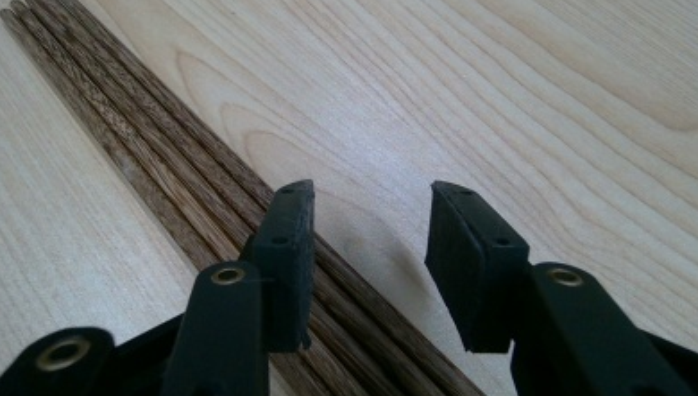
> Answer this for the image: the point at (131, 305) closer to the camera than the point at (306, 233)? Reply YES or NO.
NO
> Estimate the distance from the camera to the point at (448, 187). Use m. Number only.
0.096
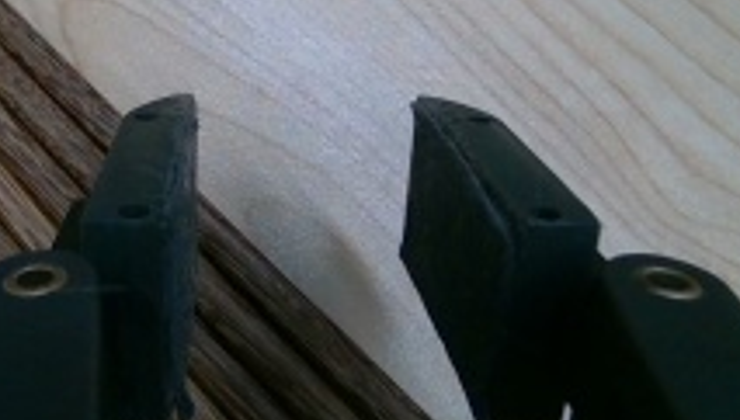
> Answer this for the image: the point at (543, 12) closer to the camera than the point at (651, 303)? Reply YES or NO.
NO
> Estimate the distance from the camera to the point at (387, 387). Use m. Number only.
0.116
